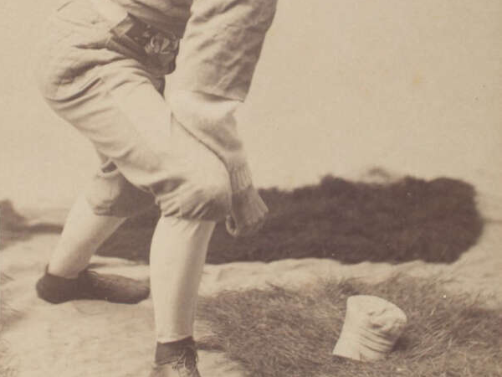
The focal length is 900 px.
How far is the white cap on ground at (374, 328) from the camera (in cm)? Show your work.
Endpoints: (381, 297), (362, 362)
Physical span ≈ 13.8 cm
Apparent span = √((381 - 362)² + (362 - 297)²) = 68 px
Distance = focal length × physical span / apparent span = 900 × 13.8 / 68 = 182.6 cm
